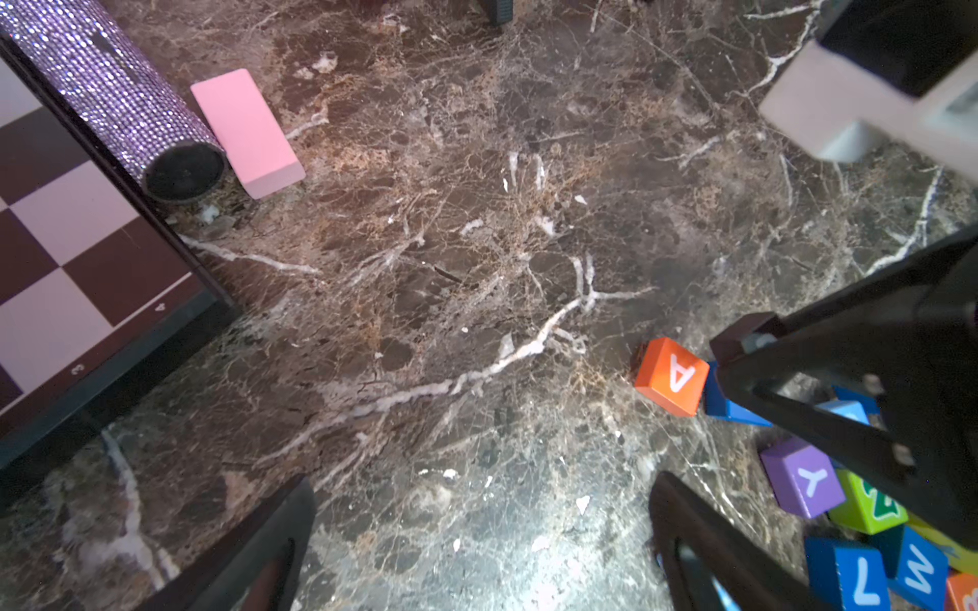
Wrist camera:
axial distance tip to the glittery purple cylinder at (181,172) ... 4.2 inches
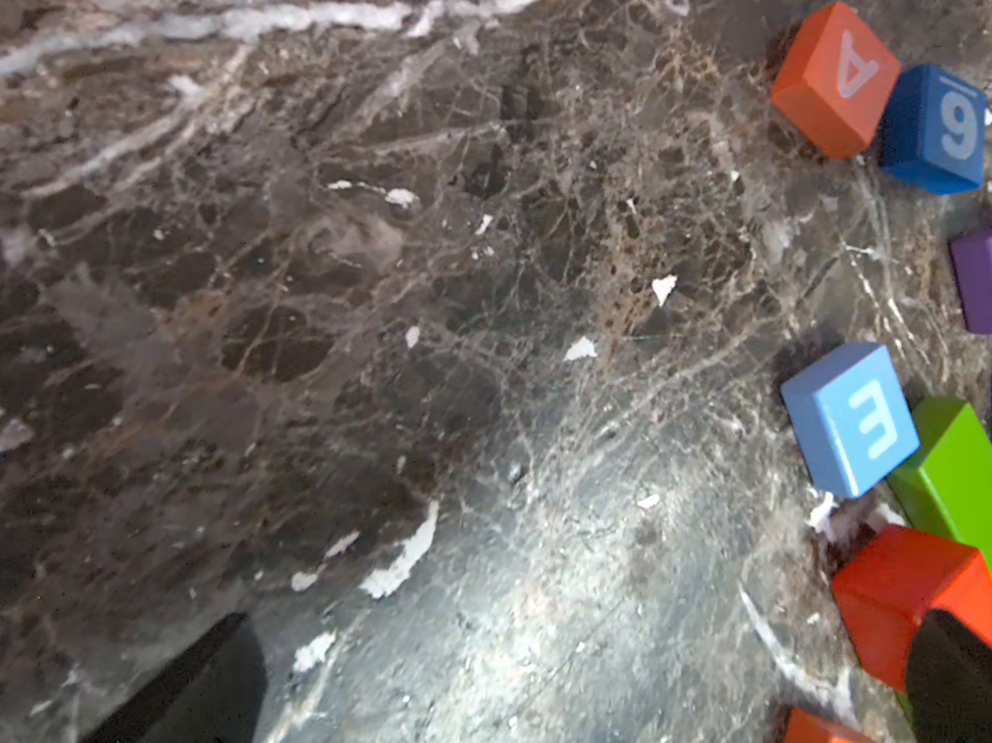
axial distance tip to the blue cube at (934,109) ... 5.4 inches
